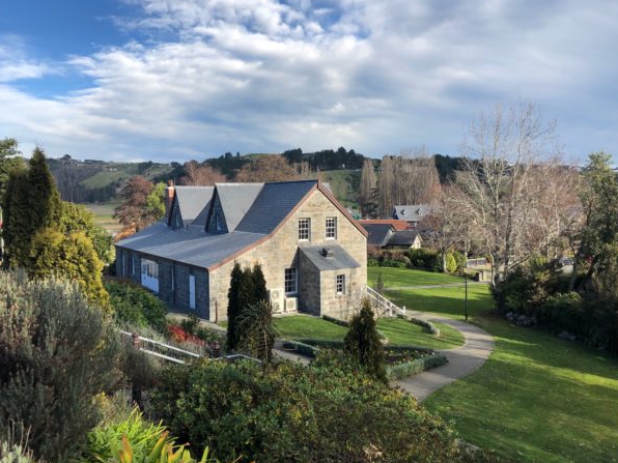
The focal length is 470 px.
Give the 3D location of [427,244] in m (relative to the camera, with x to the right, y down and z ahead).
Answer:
(16.82, 1.91, 66.45)

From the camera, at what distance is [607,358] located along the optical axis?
22.4 meters

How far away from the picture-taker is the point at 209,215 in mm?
32868

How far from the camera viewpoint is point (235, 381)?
7.42 metres

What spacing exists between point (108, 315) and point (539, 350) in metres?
20.4

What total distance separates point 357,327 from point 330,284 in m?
15.3

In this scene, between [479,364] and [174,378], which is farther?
[479,364]

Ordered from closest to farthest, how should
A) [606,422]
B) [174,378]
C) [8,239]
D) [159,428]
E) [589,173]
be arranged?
1. [159,428]
2. [174,378]
3. [8,239]
4. [606,422]
5. [589,173]

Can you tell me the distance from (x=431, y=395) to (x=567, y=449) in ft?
13.3

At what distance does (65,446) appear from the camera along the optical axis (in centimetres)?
503

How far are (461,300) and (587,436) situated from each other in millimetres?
24902

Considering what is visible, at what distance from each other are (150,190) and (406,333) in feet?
160

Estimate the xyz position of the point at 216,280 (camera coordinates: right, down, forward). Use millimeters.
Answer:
(-4973, 2613, 25162)

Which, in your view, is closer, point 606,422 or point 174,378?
point 174,378

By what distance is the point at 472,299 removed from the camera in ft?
124

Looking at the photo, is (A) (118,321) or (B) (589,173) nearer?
(A) (118,321)

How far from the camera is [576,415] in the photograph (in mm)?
14043

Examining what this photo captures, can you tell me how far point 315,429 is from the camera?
6024 mm

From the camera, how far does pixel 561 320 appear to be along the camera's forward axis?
2706 centimetres

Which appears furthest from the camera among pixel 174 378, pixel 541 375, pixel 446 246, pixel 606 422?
pixel 446 246

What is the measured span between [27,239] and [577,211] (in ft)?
117

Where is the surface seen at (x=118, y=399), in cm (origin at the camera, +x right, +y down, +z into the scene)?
(-300, 265, 742)

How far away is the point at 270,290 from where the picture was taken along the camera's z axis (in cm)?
2711
